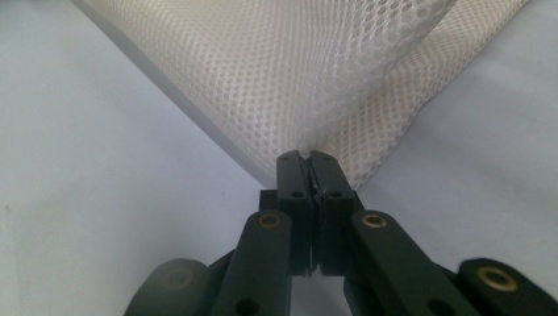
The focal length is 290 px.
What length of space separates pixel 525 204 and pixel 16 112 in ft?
0.897

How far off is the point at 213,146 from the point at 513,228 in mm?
131

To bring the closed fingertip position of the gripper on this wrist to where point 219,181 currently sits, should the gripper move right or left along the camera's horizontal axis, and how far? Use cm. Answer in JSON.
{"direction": "left", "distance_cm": 3.7}

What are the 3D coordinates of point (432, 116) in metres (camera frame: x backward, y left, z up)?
(-0.140, -0.075, 0.020)

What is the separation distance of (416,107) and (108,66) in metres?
0.196

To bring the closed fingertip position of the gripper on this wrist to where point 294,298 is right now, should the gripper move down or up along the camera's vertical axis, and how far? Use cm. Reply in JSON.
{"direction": "down", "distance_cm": 4.4}

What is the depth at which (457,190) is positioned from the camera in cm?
12.0

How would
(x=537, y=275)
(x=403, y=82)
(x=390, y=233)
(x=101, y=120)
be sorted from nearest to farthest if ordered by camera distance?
(x=390, y=233) < (x=537, y=275) < (x=403, y=82) < (x=101, y=120)

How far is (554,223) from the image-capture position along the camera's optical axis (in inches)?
4.29

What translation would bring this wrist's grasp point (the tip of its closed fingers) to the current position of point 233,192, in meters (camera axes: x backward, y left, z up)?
(-0.018, 0.029, -0.009)

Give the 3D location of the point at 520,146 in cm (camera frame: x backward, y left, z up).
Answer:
(-12.9, -11.0, 0.5)

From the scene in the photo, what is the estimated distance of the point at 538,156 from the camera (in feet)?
0.413

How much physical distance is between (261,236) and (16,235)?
0.439 ft

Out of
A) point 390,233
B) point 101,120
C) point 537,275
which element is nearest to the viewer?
point 390,233

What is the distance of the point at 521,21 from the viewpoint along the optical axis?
0.179 meters

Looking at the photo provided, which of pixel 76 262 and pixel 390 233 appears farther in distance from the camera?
pixel 76 262

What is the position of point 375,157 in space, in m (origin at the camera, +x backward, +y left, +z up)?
(-0.113, -0.039, 0.000)

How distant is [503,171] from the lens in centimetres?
12.3

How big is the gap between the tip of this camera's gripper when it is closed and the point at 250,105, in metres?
0.040

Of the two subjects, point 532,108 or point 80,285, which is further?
point 532,108

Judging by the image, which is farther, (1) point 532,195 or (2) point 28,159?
(2) point 28,159

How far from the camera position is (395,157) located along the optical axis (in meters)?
0.125

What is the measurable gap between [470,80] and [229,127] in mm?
131

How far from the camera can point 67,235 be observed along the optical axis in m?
0.126

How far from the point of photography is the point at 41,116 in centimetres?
17.2

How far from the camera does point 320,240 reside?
7.6cm

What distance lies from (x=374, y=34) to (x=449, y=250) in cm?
8.3
